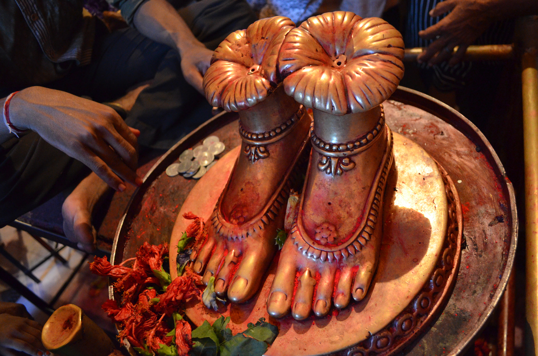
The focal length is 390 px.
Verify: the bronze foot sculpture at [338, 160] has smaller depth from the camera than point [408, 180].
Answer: Yes
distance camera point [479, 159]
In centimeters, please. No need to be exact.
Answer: 55 centimeters
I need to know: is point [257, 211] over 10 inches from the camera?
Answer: Yes
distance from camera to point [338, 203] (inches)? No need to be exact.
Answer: 18 inches
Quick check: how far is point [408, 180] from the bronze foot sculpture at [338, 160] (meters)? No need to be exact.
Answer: 0.13 meters
